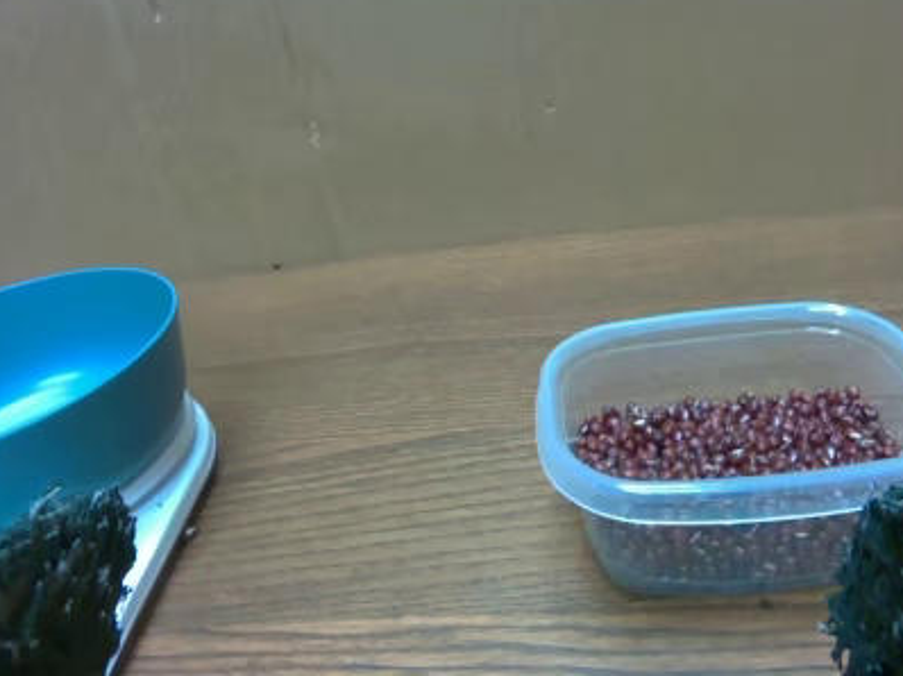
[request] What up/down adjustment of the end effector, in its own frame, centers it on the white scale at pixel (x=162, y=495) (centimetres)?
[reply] Down: 18.1 centimetres
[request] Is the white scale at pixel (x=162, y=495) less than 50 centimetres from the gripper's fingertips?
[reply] Yes
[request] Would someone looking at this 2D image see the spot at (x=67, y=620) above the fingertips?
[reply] No
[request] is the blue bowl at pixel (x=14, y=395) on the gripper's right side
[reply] No
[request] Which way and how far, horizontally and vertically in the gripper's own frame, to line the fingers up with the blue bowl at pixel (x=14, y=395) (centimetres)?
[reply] Left: 27.0 centimetres and down: 16.6 centimetres
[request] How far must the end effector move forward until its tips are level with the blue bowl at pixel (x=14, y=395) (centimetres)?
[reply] About 26.7 centimetres
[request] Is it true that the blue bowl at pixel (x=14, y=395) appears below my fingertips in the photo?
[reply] No
